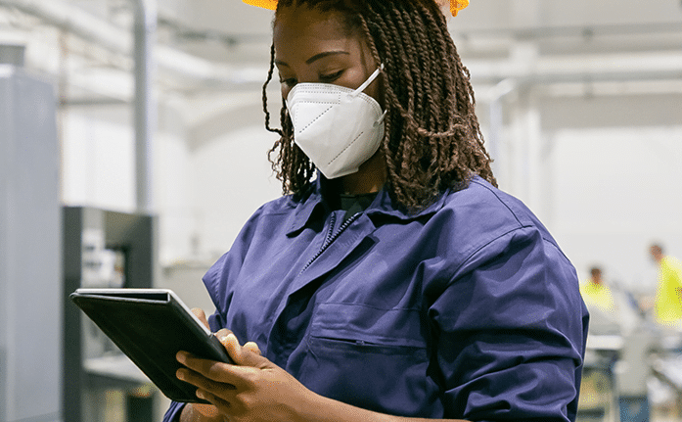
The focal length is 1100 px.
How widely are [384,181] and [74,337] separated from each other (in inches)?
107

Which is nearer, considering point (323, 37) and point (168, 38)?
point (323, 37)

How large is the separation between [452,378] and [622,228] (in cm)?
1141

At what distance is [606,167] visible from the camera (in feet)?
40.3

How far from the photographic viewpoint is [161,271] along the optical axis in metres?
5.02

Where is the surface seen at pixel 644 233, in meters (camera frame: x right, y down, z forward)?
(3.27, 0.24, 12.07)

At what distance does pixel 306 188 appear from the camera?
137 centimetres

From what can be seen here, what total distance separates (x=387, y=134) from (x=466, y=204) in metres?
0.13

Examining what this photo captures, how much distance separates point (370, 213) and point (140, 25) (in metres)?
4.03

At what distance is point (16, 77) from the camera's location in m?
3.38

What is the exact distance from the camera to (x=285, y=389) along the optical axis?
1036mm

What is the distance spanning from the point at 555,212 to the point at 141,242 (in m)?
8.72

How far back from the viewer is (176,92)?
1247 centimetres

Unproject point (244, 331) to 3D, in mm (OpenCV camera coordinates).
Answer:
(-110, 137, 1250)

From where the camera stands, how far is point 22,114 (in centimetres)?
341

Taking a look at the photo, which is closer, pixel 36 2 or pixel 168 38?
pixel 36 2

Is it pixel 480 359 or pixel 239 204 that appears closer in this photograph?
pixel 480 359

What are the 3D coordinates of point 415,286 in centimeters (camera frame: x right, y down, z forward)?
(8, 8, 113)

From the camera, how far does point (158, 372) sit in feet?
3.82

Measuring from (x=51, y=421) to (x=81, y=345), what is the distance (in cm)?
32

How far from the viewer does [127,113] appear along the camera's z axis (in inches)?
414

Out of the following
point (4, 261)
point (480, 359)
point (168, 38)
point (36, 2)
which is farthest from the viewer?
point (168, 38)

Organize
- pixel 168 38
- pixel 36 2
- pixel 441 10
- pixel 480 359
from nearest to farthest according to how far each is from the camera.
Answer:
pixel 480 359 < pixel 441 10 < pixel 36 2 < pixel 168 38
